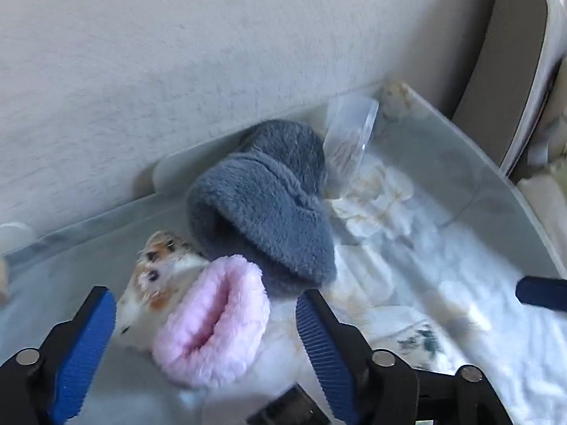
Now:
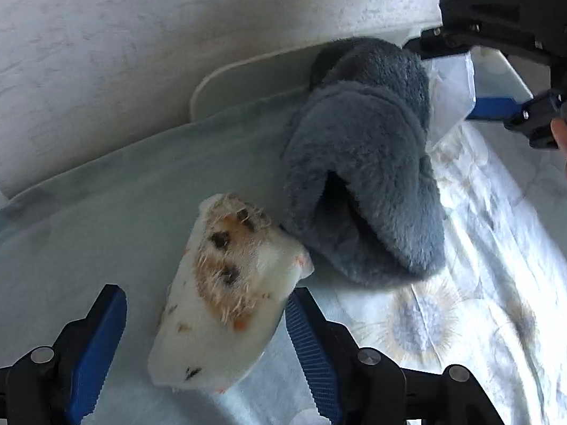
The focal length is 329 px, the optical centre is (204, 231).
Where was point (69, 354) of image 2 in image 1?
on the gripper
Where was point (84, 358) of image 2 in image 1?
on the gripper
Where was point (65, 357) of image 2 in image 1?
on the gripper
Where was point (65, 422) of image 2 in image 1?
on the gripper
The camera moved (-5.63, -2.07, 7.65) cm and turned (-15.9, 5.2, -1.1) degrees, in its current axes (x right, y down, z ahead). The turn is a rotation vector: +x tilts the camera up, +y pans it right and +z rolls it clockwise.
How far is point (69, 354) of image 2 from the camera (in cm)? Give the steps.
Match in image 1: it moves with the camera, so can't triangulate
Depth by eye ≈ 7.9 cm
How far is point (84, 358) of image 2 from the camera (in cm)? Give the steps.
Match in image 1: it moves with the camera, so can't triangulate
Depth by eye ≈ 7.8 cm
